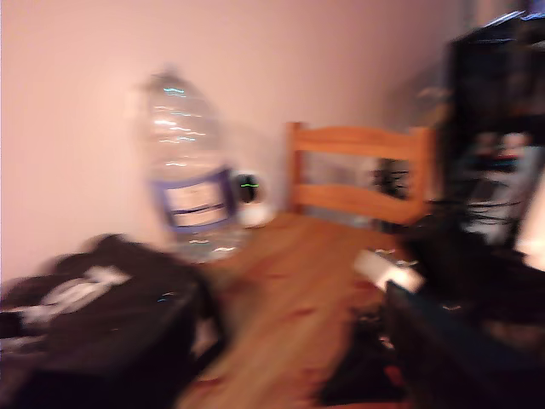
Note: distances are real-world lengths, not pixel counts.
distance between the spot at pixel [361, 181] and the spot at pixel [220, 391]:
1064 millimetres
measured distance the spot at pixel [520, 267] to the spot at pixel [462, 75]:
1008 millimetres
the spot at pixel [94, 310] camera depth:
438 millimetres
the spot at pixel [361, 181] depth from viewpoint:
1404 millimetres
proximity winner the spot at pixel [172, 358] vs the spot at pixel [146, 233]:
The spot at pixel [172, 358]
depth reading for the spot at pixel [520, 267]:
323 millimetres
